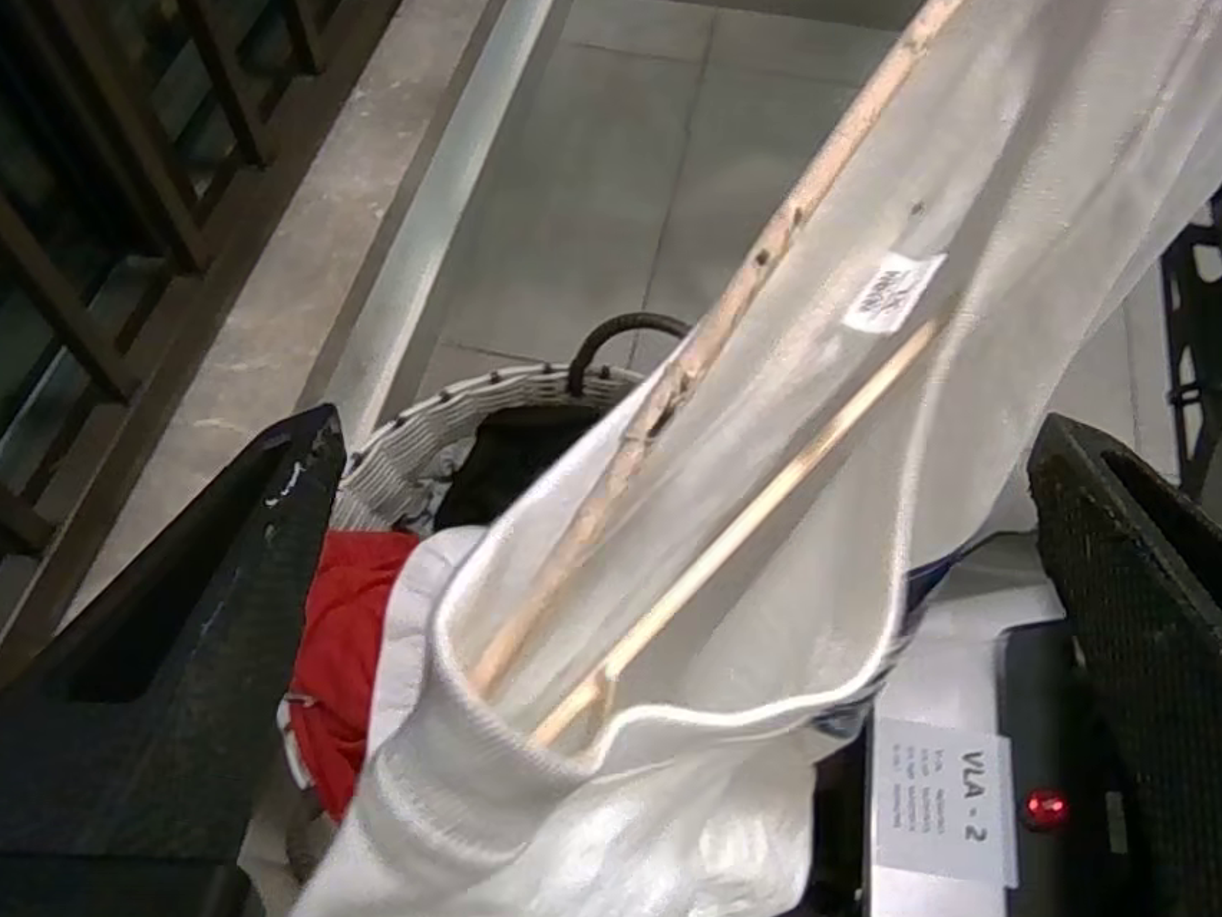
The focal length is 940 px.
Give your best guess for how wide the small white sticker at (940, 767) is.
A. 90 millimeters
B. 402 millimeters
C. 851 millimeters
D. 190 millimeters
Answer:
A. 90 millimeters
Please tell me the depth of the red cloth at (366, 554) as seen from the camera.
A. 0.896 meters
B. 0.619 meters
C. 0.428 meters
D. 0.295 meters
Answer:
B. 0.619 meters
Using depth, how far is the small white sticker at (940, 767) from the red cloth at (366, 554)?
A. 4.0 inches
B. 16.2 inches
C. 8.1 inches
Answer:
B. 16.2 inches
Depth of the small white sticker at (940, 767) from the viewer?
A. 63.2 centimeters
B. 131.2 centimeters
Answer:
A. 63.2 centimeters
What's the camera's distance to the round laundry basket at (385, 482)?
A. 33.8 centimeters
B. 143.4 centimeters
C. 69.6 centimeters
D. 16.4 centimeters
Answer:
C. 69.6 centimeters
